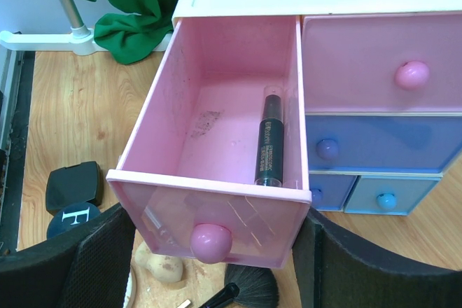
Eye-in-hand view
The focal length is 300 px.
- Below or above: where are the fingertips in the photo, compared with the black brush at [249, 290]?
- above
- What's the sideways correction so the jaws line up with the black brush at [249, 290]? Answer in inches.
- 1.1 inches right
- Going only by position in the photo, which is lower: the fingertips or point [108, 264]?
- point [108, 264]
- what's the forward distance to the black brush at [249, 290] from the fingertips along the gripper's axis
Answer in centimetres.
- 1.8 centimetres
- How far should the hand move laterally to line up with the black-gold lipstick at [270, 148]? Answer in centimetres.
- 3.1 centimetres right
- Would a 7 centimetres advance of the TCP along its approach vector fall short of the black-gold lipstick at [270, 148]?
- no
